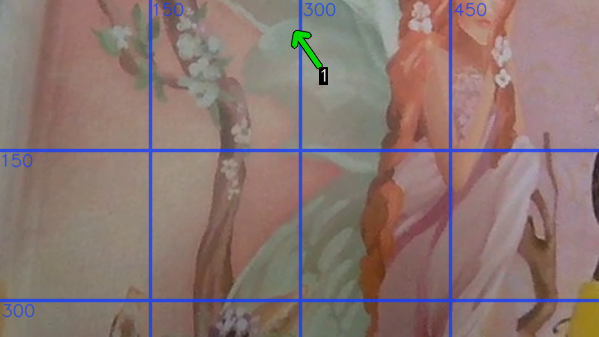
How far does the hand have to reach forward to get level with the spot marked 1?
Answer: around 16mm
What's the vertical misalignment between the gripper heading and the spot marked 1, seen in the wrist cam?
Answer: 42mm up
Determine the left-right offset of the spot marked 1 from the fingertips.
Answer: 3mm to the right
